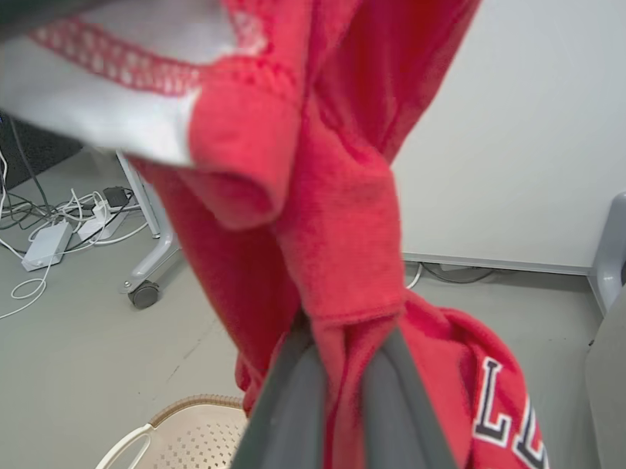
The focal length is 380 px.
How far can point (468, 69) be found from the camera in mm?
553

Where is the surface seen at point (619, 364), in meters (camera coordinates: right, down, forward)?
(0.319, 0.136, 0.354)

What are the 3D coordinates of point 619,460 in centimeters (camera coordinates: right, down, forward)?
(29.0, 21.5, 31.4)

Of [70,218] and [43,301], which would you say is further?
[70,218]

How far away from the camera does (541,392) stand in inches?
21.92

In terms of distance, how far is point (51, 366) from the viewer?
2.604ft

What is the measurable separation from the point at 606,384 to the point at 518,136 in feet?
1.256

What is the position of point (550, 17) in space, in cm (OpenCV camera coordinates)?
(32.0, -29.5, 48.1)

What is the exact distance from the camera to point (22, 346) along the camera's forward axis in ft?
2.816

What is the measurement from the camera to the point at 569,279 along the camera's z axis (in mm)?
749

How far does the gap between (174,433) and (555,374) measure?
0.587m

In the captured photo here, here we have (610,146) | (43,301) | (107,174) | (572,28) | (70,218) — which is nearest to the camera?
(572,28)

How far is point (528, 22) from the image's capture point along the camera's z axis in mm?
494

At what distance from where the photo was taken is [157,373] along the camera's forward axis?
28.60 inches

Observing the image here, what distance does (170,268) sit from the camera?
1.014 metres

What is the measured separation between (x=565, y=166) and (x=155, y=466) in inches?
28.81

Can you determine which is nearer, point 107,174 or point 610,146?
point 610,146

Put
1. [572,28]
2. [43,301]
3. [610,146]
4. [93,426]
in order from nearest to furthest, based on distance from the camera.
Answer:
[572,28] → [610,146] → [93,426] → [43,301]

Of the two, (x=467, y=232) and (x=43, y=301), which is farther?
(x=43, y=301)

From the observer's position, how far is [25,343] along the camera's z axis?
864 mm

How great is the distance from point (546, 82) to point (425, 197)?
0.265m

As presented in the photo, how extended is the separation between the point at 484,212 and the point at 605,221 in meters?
0.204

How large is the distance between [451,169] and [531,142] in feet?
0.437
